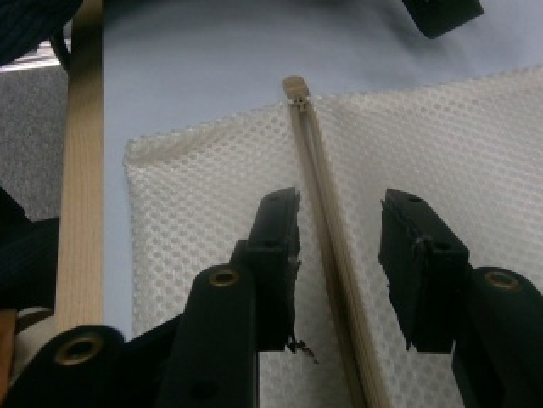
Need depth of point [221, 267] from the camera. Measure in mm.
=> 74
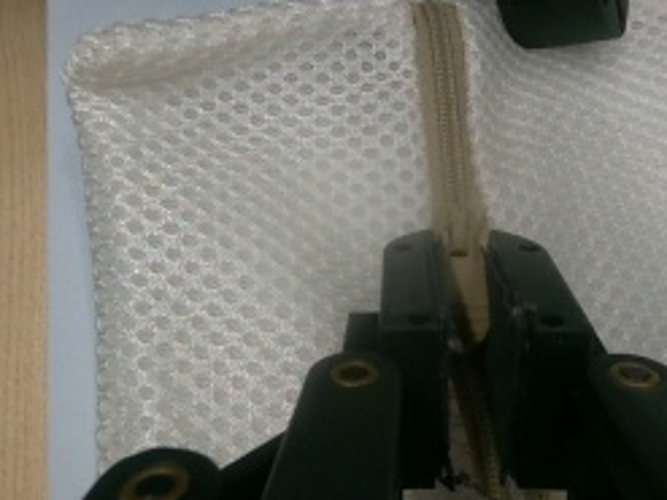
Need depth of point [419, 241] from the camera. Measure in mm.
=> 96
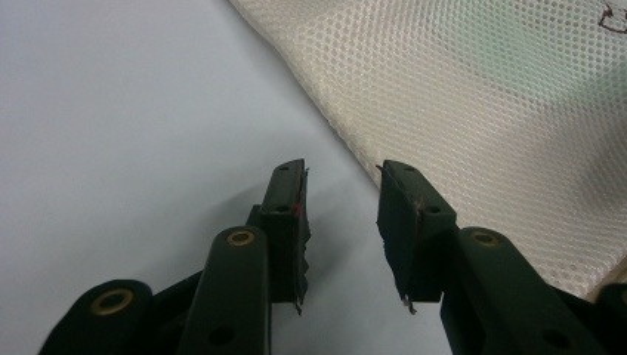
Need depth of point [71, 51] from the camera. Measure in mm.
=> 141
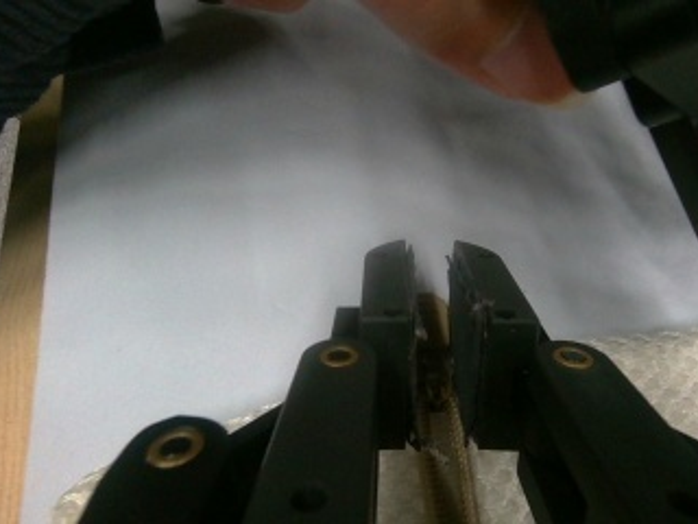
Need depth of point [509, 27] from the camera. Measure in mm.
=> 65
